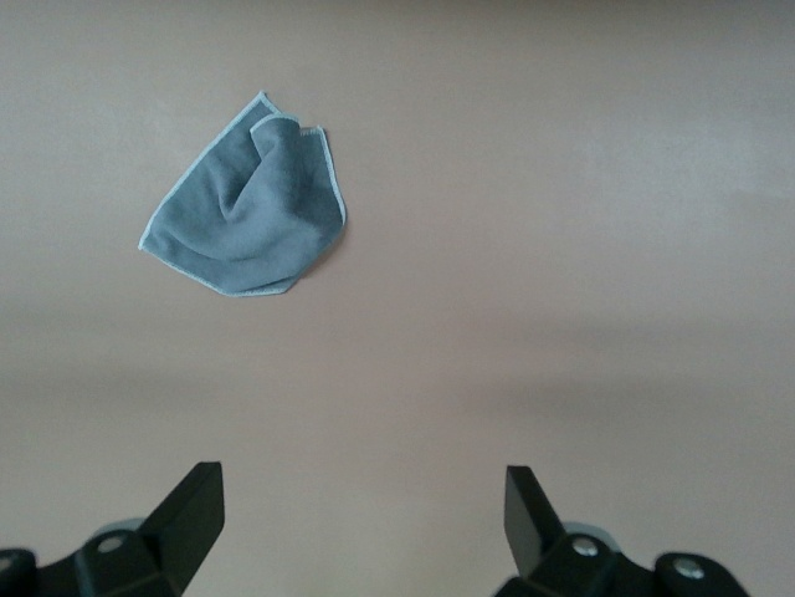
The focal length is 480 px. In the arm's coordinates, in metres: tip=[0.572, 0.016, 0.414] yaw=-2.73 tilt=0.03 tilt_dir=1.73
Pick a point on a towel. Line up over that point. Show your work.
Towel: pixel (255, 210)
Spot straight below the gripper: (391, 299)
Error right in the picture ≈ -0.147 m
Error up in the picture ≈ 0.106 m
Picture right, in the arm's axes = (cos(yaw), sin(yaw)) = (cos(-2.73), sin(-2.73)) = (-0.916, -0.400)
Picture up, in the arm's axes = (-sin(yaw), cos(yaw)) = (0.400, -0.916)
Move = error right × picture right + error up × picture up = -0.147 × (-0.916, -0.400) + 0.106 × (0.400, -0.916) = (0.177, -0.038) m
New position = tip + move = (0.572, 0.016) + (0.177, -0.038) = (0.749, -0.022) m
Length of the move = √(0.177² + (-0.038)²) = 0.181 m
Already lined up (within 0.02 m)? 0.181 ≥ 0.02, so no
